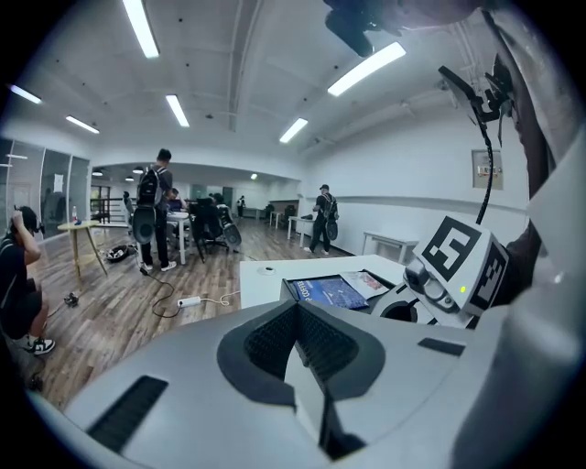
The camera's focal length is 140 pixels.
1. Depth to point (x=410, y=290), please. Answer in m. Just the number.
0.14
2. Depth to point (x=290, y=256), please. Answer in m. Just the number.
2.85
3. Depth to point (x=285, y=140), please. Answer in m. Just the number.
3.25
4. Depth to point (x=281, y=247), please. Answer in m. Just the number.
3.37
